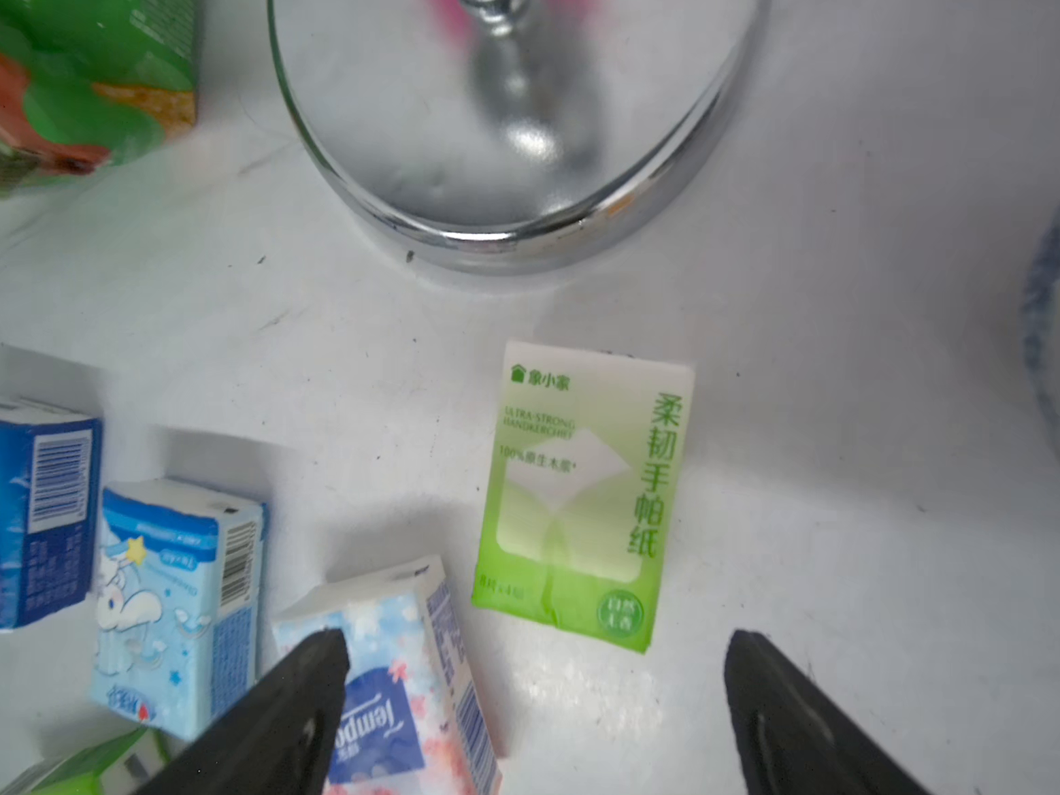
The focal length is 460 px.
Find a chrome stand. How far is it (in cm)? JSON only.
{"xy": [509, 200], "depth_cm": 13.3}
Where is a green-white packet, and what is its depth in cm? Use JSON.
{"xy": [580, 496], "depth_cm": 12.3}
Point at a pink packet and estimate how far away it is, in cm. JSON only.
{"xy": [394, 695], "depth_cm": 13.8}
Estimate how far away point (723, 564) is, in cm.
14.4
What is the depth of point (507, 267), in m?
0.151
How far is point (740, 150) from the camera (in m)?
0.137
